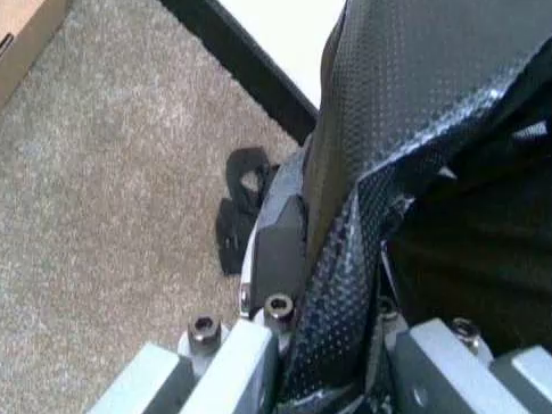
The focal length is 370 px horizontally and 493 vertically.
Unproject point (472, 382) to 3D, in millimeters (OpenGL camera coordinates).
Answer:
(38, -26, -70)

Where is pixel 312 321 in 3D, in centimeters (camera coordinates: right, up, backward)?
(0.8, -1.9, -8.3)

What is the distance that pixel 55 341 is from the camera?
0.926ft

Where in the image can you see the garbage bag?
[413, 92]

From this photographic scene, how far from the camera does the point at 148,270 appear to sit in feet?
1.103

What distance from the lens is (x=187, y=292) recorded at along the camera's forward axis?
35.3 cm

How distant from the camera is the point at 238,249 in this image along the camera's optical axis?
15.58 inches

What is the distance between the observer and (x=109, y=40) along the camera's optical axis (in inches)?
13.95

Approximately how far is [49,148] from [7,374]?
136 mm

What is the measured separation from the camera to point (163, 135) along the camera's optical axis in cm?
37.0

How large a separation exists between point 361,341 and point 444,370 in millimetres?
19

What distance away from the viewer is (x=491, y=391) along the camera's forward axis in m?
0.068

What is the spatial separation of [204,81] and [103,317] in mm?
214

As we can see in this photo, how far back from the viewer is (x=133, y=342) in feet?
1.038

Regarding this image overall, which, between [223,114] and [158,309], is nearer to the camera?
[158,309]

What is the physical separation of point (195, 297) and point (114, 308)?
0.075 meters

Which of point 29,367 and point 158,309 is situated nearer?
point 29,367

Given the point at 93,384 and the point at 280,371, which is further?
the point at 93,384
